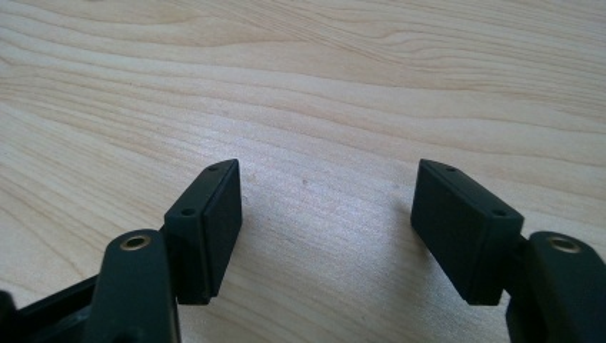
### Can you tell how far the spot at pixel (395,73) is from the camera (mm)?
140 mm

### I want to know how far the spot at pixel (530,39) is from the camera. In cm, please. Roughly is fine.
15 cm

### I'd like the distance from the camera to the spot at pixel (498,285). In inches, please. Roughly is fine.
3 in

